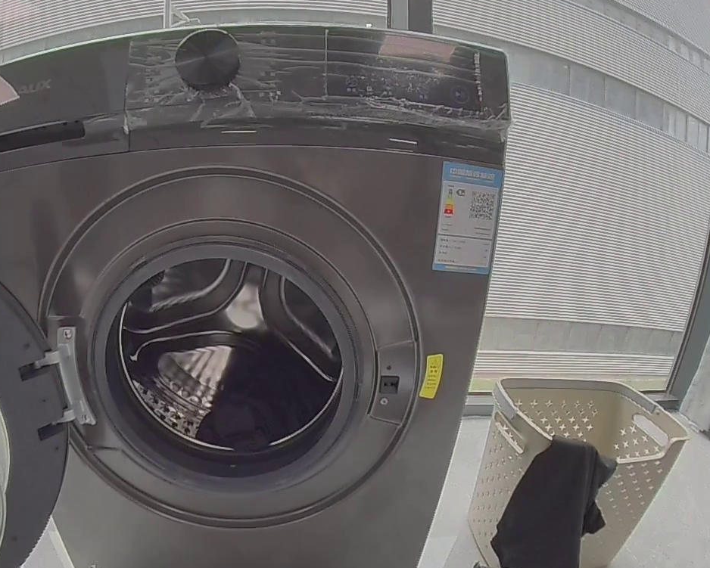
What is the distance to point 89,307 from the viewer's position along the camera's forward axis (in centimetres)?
37.9

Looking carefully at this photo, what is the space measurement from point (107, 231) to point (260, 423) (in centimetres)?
33.7

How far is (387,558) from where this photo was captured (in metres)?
0.511

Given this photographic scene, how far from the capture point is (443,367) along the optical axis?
17.74 inches

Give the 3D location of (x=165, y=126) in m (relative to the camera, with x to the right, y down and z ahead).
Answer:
(-0.173, -0.159, 0.348)

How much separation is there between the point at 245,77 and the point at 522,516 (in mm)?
724

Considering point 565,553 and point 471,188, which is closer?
point 471,188

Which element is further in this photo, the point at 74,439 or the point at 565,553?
the point at 565,553

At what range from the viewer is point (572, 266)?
138.7 cm

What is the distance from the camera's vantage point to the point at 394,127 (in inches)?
15.12

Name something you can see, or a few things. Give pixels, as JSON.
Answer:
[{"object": "drum", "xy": [228, 358]}]

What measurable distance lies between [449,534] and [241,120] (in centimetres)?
88.2

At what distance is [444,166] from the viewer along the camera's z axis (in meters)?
0.403

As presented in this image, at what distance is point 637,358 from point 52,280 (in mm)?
2002

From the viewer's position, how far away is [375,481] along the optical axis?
0.472 m

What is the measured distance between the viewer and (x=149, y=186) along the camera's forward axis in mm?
362

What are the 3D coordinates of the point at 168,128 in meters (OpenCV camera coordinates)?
(-0.171, -0.156, 0.349)

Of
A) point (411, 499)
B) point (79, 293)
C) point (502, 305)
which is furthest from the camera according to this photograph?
point (502, 305)
